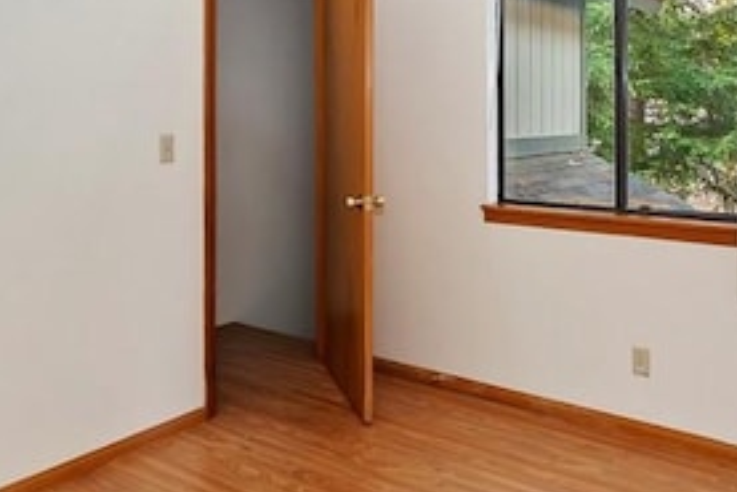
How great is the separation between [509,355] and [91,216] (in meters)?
1.82

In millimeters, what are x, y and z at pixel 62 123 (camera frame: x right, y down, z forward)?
(-1046, -432, 2820)

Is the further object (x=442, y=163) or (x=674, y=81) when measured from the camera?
(x=442, y=163)

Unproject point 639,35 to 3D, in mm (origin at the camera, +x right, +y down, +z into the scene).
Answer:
(1091, -844, 3111)

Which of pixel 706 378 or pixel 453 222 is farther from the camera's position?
pixel 453 222

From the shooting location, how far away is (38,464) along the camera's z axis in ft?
9.61

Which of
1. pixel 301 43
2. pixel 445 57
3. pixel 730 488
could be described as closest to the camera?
pixel 730 488

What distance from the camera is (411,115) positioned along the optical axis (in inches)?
149

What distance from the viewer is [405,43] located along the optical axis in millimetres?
3738

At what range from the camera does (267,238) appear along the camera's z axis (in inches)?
192

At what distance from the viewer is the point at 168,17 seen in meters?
3.10

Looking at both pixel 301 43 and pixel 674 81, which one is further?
pixel 301 43

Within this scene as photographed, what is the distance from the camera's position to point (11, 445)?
2.85 m

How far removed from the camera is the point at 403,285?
13.0 ft

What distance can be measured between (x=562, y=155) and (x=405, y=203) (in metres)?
0.81

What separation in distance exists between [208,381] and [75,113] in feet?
4.05

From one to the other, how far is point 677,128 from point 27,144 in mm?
2359

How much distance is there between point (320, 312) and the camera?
4284mm

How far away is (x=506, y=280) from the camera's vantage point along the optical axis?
3579mm

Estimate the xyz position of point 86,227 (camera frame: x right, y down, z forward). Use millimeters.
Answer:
(-991, -82, 2956)

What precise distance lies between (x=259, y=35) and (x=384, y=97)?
1205mm

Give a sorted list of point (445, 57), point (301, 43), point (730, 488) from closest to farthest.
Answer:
point (730, 488), point (445, 57), point (301, 43)

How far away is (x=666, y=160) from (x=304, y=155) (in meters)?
2.28
